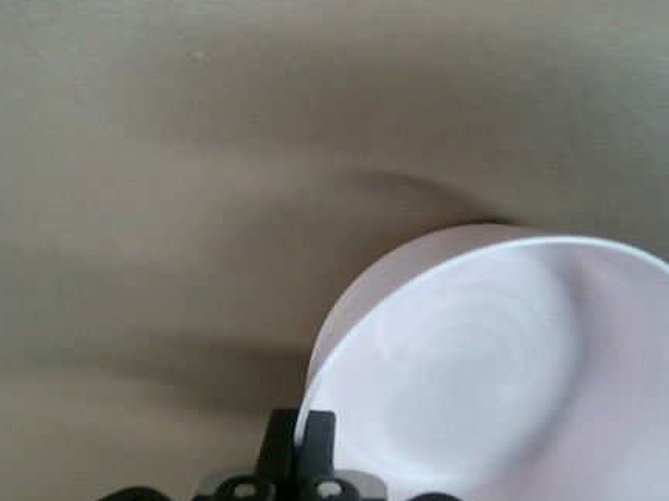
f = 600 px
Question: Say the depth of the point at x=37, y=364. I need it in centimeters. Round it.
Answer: 19 cm

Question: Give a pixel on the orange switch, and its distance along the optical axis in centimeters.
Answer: not visible

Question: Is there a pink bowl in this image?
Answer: yep

